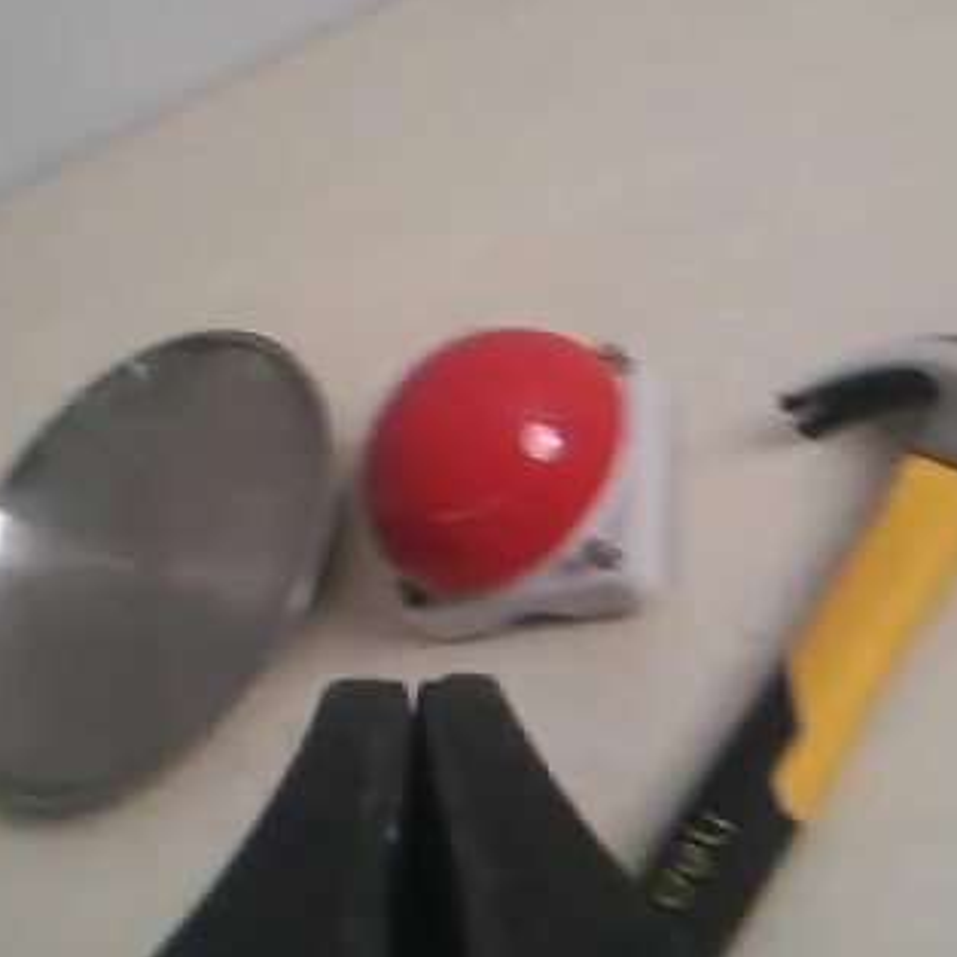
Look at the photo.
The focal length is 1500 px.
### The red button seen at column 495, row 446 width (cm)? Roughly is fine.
Around 7 centimeters, I'd say.

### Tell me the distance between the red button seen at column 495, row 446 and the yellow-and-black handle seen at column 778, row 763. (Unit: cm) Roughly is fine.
Somewhere around 12 centimeters.

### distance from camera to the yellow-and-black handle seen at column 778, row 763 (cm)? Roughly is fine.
Close to 39 centimeters.

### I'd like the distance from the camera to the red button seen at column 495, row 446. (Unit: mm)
Approximately 440 millimeters.

